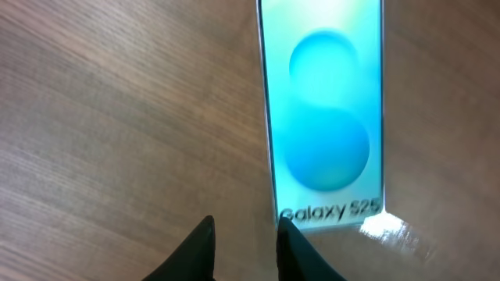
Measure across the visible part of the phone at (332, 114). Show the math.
Physical span ≈ 7.0 cm
Edge pixels: (266, 115), (382, 114)
Apparent span = √((382 − 266)² + (115 − 114)²) = 116 px
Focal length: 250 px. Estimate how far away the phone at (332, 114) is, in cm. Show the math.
Depth = focal length × physical span ÷ apparent span = 250 × 7.0 ÷ 116 = 15.1 cm
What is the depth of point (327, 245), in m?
0.171
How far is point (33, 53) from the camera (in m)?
0.139
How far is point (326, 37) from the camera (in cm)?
14.1
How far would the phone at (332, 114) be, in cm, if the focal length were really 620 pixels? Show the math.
Depth = focal length × physical span ÷ apparent span = 620 × 7.0 ÷ 116 = 37.4 cm
